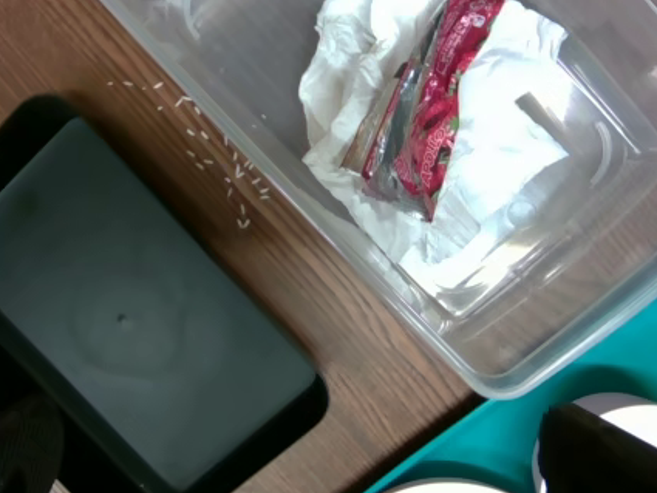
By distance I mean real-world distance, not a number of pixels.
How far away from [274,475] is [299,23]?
317 mm

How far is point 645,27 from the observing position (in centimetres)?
26.3

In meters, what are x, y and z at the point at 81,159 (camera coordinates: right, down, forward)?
(-0.172, -0.060, 0.339)

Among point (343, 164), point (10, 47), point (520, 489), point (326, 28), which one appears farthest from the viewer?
point (520, 489)

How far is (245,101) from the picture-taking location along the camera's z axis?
32.8 centimetres

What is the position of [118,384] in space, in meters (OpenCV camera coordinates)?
(-0.155, 0.101, 0.361)

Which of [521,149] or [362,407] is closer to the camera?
[521,149]

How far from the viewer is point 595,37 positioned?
306 mm

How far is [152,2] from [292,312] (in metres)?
0.22

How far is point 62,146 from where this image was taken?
33.8cm

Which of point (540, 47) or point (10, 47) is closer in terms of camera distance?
point (540, 47)

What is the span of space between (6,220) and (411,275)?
11.30 inches

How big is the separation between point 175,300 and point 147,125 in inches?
4.83

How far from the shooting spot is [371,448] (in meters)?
0.36

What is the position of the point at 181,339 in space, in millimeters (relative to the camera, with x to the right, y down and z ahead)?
(-106, 66, 355)

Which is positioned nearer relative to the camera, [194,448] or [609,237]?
[609,237]

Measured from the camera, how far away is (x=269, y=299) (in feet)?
1.15

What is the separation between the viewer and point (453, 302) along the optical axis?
34.5cm

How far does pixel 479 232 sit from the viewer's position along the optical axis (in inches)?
12.95

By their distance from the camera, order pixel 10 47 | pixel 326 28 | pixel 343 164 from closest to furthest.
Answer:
pixel 343 164
pixel 326 28
pixel 10 47

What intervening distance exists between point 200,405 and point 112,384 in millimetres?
67

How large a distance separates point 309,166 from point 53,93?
0.648 ft

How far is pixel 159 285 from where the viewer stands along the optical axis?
0.35 meters
